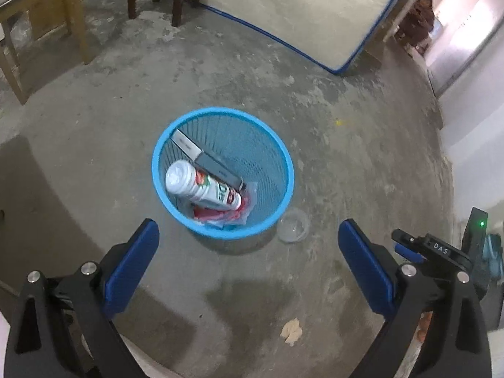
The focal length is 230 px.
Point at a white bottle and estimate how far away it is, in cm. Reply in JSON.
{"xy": [183, 179], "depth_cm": 35.6}
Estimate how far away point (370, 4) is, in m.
0.661
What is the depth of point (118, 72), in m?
0.661
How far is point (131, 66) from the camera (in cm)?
68.9
